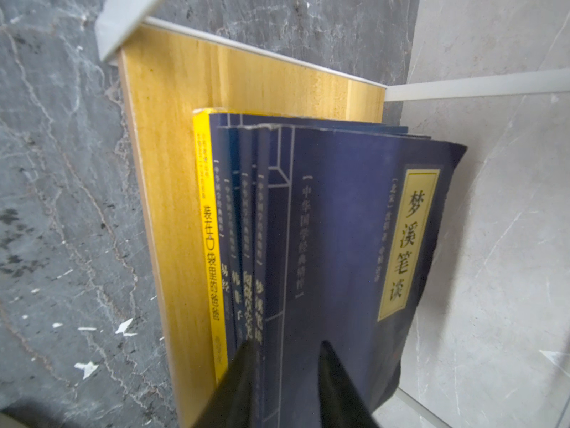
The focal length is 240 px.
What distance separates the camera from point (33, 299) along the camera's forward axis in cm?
11.0

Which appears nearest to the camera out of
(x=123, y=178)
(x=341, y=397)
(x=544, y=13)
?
(x=341, y=397)

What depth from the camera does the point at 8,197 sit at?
0.10 meters

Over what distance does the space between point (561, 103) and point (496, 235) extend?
0.14 m

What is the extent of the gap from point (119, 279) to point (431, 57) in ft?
1.28

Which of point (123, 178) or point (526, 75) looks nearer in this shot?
point (123, 178)

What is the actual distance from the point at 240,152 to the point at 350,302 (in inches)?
3.63

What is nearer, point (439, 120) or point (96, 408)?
point (96, 408)

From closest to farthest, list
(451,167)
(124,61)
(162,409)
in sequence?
(124,61)
(451,167)
(162,409)

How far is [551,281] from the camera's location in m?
0.26

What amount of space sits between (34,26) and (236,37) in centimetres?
9.2

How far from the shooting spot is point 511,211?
27.4cm

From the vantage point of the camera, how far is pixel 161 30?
0.09 m

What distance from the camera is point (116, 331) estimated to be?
0.450 ft

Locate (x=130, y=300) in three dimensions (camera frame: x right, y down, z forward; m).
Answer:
(-0.089, 0.047, 0.139)

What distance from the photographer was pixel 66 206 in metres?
0.11

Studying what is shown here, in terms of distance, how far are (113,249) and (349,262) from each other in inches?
4.84

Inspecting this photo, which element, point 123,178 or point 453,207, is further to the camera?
point 453,207

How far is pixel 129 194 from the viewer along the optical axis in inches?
5.00

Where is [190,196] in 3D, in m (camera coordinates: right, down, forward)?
(-0.044, -0.008, 0.112)

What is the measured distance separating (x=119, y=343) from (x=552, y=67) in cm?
42.9

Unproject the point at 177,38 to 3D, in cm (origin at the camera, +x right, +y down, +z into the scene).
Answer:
(-4.3, -6.6, 9.6)

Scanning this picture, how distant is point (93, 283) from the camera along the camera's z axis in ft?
0.41
